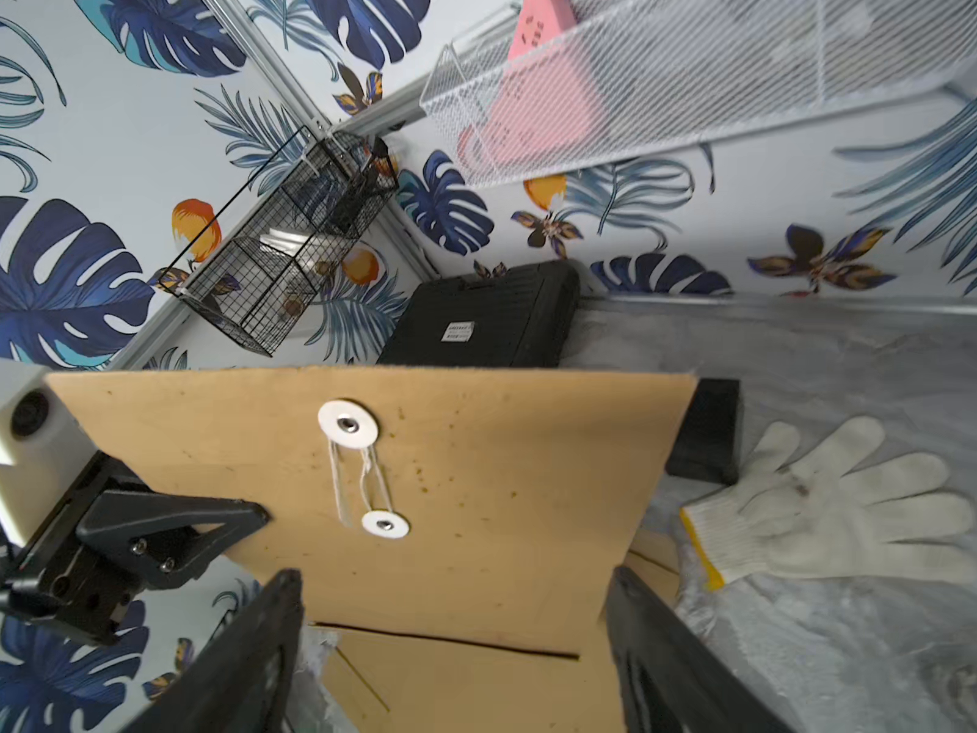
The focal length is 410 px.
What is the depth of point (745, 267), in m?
0.55
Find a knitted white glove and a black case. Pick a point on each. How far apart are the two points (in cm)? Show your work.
Knitted white glove: pixel (797, 523), depth: about 38.8 cm
Black case: pixel (520, 306), depth: about 68.4 cm
Gap in the image plane: about 31.4 cm
Depth gap = 68.4 - 38.8 = 29.6 cm
Distance = sqrt(gap in the image plane^2 + depth gap^2) = sqrt(31.4^2 + 29.6^2) = 43.2 cm
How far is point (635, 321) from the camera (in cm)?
63.8
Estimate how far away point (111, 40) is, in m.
0.56
